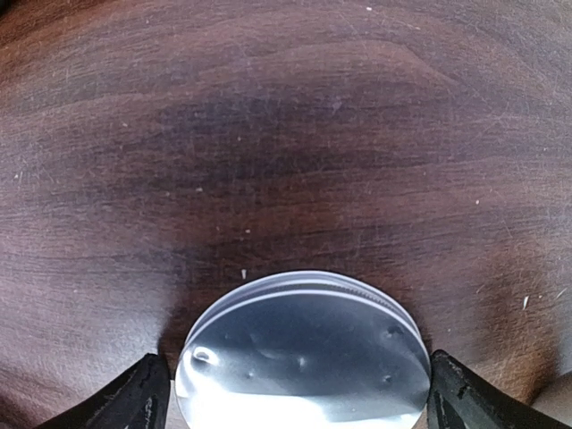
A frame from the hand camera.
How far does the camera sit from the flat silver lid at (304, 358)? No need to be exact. 8 cm
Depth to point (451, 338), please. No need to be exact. 9 cm
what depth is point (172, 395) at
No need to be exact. 10 cm
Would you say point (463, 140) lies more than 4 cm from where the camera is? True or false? true
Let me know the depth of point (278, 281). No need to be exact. 9 cm
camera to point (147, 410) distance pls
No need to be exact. 8 cm
